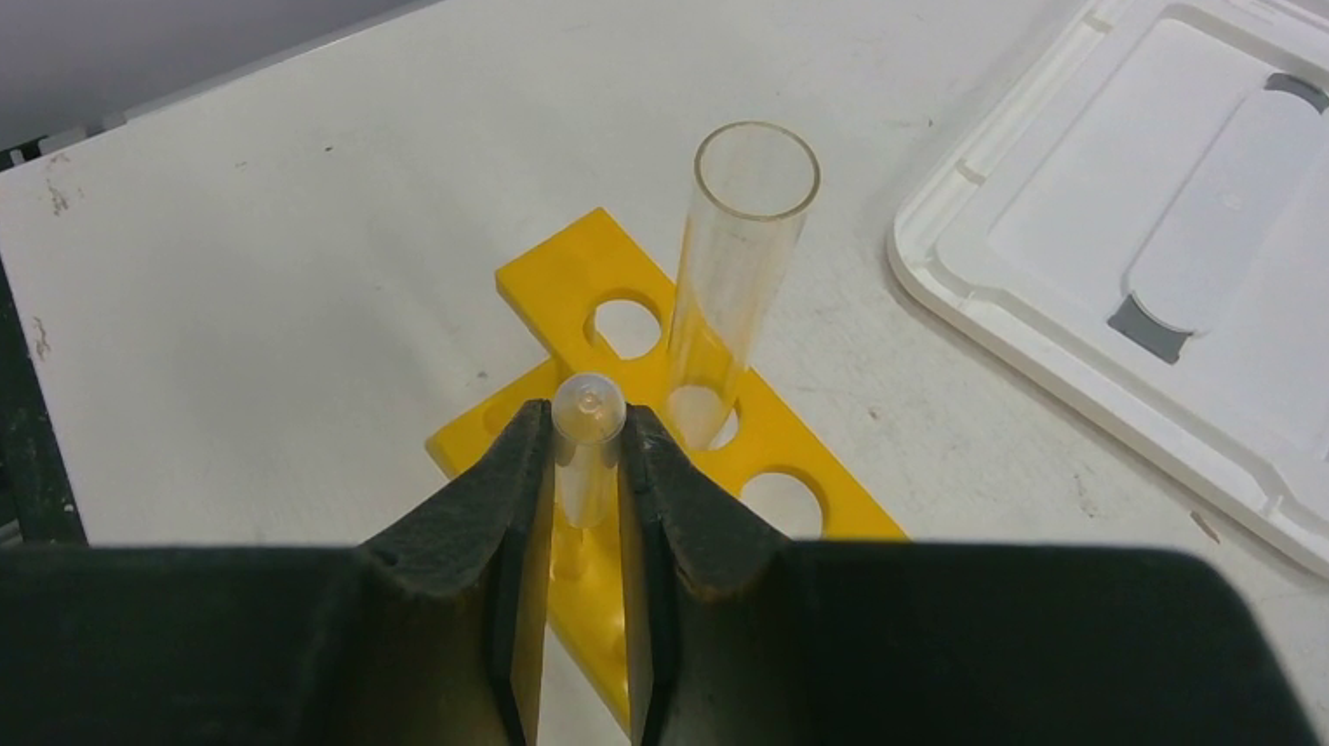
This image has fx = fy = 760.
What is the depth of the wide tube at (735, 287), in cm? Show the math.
True size ≈ 1.6 cm
Edges: (679, 266), (771, 302)
Size in the image = √((771 − 679)² + (302 − 266)²) = 99 px
Distance = focal length × true size ÷ size in the image = 760 × 1.6 ÷ 99 = 12.3 cm
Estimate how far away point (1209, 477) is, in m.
0.269
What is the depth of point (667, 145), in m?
0.352
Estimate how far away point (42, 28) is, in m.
0.358
